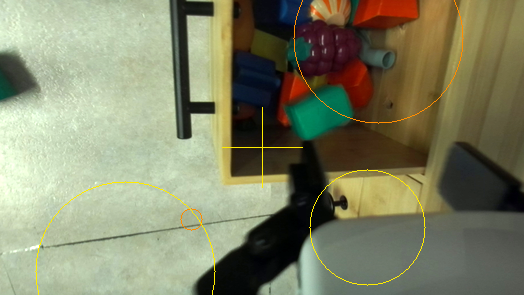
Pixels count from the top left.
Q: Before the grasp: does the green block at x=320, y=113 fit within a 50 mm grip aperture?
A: yep
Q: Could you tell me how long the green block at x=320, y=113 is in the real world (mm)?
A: Around 55 mm, longest side.
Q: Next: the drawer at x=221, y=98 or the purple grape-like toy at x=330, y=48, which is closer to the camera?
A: The drawer is in front.
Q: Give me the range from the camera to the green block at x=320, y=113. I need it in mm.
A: Close to 247 mm.
